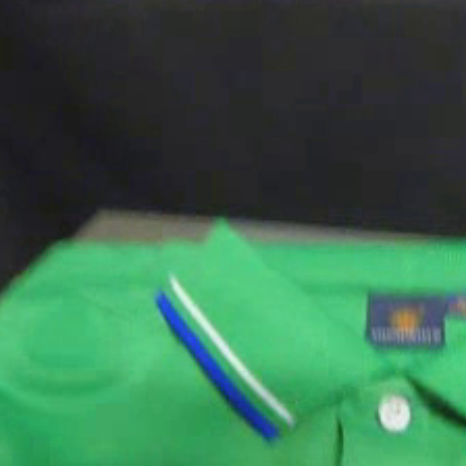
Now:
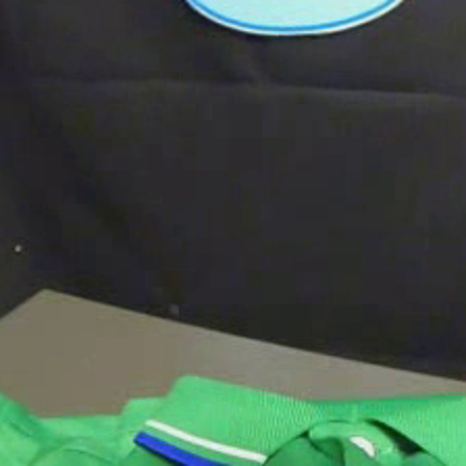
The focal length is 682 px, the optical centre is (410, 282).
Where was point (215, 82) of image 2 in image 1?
out of view
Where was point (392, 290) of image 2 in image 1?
[431, 202]
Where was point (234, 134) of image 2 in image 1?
[250, 44]
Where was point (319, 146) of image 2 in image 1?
[349, 52]
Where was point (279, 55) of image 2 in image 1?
out of view
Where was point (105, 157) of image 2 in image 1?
[96, 84]
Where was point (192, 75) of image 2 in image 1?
out of view
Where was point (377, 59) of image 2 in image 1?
out of view
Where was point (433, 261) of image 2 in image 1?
out of view
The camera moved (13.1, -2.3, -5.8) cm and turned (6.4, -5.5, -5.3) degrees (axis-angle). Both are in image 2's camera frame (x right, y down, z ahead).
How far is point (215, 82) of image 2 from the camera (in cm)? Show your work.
In image 1: out of view, so can't triangulate
Estimated depth ≈ 75.7 cm
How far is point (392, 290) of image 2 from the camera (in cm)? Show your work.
In image 1: (431, 202)
Lens distortion: too large to triangulate
Estimated depth ≈ 86.7 cm
